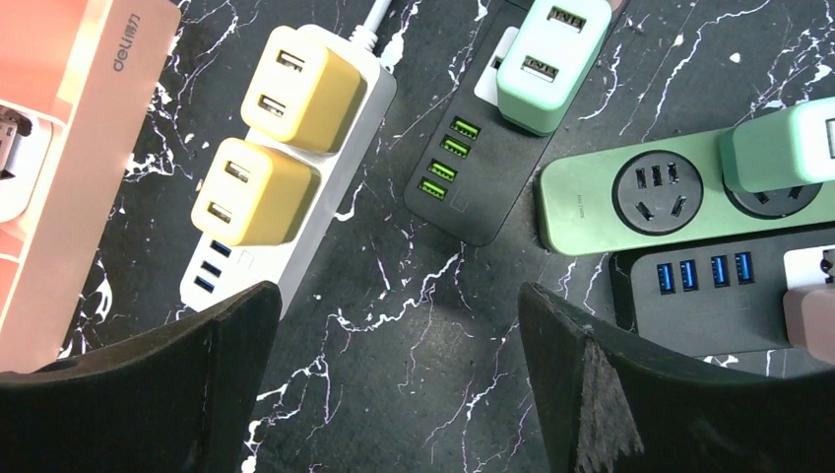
**Question:** If the green power strip at pixel x=584, y=229 were mistakenly moved to exactly where the socket strip at pixel x=224, y=270 is, would it shift to the right or left? Answer in JSON.
**Answer:** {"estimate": "left"}

**Question:** Which direction would be a mistaken instruction for sliding from the green power strip at pixel x=584, y=229 over to the yellow plug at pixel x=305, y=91 in this image, right or left? Answer in JSON.
**Answer:** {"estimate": "right"}

**Question:** From the camera's view, which way should the gripper move to reach the socket strip at pixel x=224, y=270: right or left? Answer in JSON.
**Answer:** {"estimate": "left"}

**Question:** To help someone find the black power strip at pixel x=697, y=291, should I tell them to look right of the yellow plug in the image? Answer in JSON.
**Answer:** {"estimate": "yes"}

**Question:** If the image were displayed upside down on a monitor, which of the black power strip at pixel x=697, y=291 or the yellow plug would a viewer see further up the screen? Answer in JSON.
**Answer:** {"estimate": "the black power strip"}

**Question:** Pulling a blind down over this picture from the top, which disappears first: the socket strip at pixel x=224, y=270 or the yellow plug? Answer in JSON.
**Answer:** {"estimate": "the yellow plug"}

